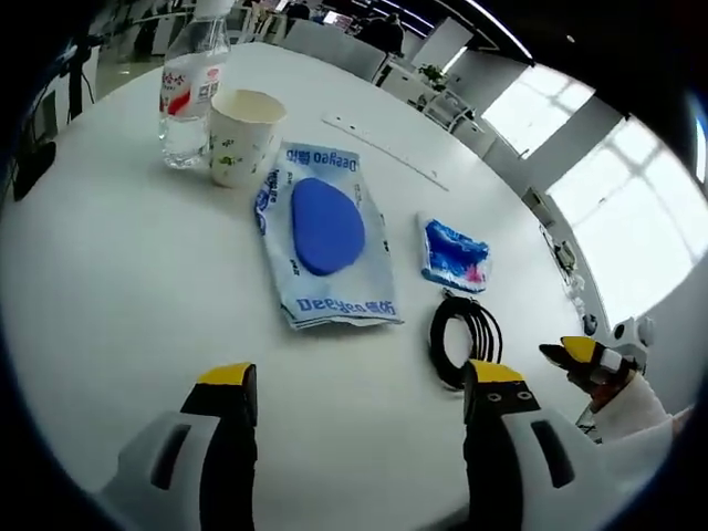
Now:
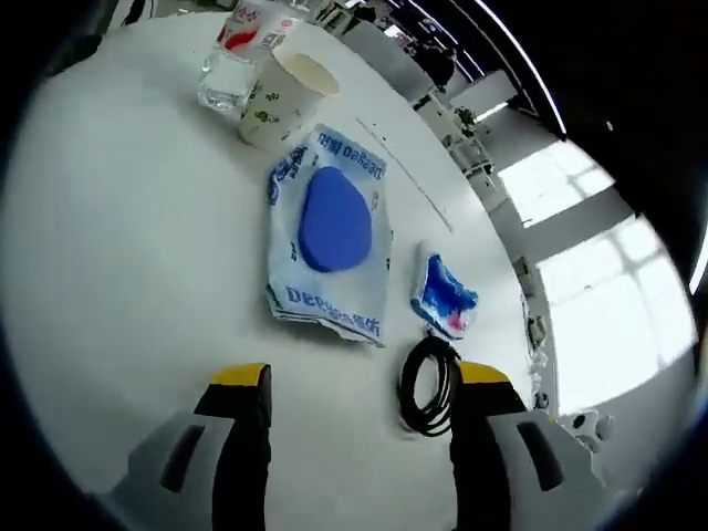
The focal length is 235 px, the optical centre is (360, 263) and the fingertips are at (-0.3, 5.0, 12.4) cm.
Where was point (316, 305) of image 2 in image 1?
[327, 306]
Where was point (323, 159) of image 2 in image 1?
[297, 174]
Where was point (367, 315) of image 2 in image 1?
[380, 299]
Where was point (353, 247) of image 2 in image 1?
[348, 243]
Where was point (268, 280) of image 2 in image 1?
[280, 300]
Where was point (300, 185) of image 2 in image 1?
[283, 205]
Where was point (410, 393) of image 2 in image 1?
[443, 355]
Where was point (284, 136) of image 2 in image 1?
[253, 169]
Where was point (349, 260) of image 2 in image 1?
[348, 256]
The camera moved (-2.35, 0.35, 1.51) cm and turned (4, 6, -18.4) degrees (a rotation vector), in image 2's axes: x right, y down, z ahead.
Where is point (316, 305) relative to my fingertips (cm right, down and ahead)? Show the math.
Same point in image 1: (327, 306)
Lens distortion: small
Without the rotation = (327, 306) rotated by (-4, -6, 18.4) degrees = (286, 307)
Disparity in x = 286 − 316 = -30 px
Pixels from centre = 286 − 360 = -74 px
Depth = (focal length × move right − pixels from centre × move ahead) / disparity = (235 × (-2.35) − (-74) × 1.51) / (-30) = (-552.25 − (-111.74)) / (-30) = -440.51 / (-30) = 14.7 cm
Right of the camera = (x − centre x) × depth / focal length = (316 − 360) × 14.7 / 235 = -2.8 cm
Down from the camera = (y − centre y) × depth / focal length = (305 − 263) × 14.7 / 235 = 2.6 cm
Offset = (right, down, depth) − fingertips = (-2.8, 2.6, 14.7) − (-0.3, 5.0, 12.4) = (-2.5, -2.4, 2.3) cm
Would closing now pinch that exact spot? no
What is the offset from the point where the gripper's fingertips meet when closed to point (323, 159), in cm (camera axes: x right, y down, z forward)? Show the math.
Same point in image 1: (297, 174)
Lens distortion: small
Without the rotation = (297, 174) rotated by (-4, -6, 18.4) degrees = (302, 171)
Disparity in x = 302 − 323 = -21 px
Pixels from centre = 302 − 360 = -58 px
Depth = (focal length × move right − pixels from centre × move ahead) / disparity = (235 × (-2.35) − (-58) × 1.51) / (-21) = (-552.25 − (-87.58)) / (-21) = -464.67 / (-21) = 22.1 cm
Right of the camera ≈ -3.8 cm
Down from the camera ≈ -10.6 cm
Offset = (right, down, depth) − fingertips = (-3.8, -10.6, 22.1) − (-0.3, 5.0, 12.4) = (-3.5, -15.6, 9.7) cm
Would closing now pinch that exact spot? no
